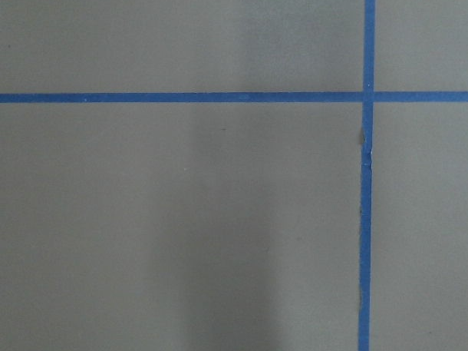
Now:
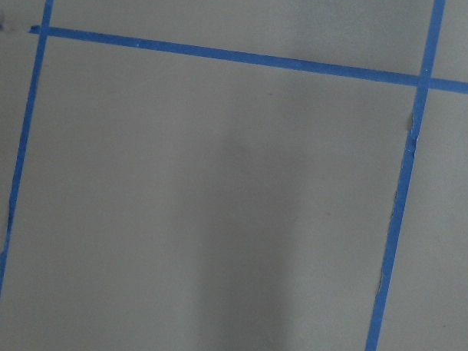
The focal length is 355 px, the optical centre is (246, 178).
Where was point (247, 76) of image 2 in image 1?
[198, 115]
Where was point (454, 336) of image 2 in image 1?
[442, 341]
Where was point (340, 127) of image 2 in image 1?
[296, 152]
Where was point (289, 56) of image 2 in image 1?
[236, 90]
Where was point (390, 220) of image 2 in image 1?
[359, 236]
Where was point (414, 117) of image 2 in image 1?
[365, 131]
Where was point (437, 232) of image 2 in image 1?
[407, 240]
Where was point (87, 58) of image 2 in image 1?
[35, 120]
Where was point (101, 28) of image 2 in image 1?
[46, 87]
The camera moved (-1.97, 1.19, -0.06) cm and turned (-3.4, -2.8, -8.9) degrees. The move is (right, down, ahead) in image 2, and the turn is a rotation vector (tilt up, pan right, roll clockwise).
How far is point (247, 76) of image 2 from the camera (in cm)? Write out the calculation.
Same point in image 1: (198, 115)
Lens distortion: small
Without the rotation = (198, 115) rotated by (3.4, 2.8, 8.9) degrees = (227, 88)
Disparity in x = 227 - 247 = -20 px
Pixels from centre = 227 - 246 = -19 px
Depth = (focal length * move right - pixels from centre * move ahead) / disparity = (355 * (-1.97) - (-19) * (-0.06)) / (-20) = (-699.35 - 1.14) / (-20) = -700.49 / (-20) = 35.0 cm
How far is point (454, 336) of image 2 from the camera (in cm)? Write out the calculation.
Same point in image 1: (442, 341)
Lens distortion: small
Without the rotation = (442, 341) rotated by (3.4, 2.8, 8.9) degrees = (433, 349)
Disparity in x = 433 - 454 = -21 px
Pixels from centre = 433 - 246 = 187 px
Depth = (focal length * move right - pixels from centre * move ahead) / disparity = (355 * (-1.97) - 187 * (-0.06)) / (-21) = (-699.35 - (-11.22)) / (-21) = -688.13 / (-21) = 32.8 cm
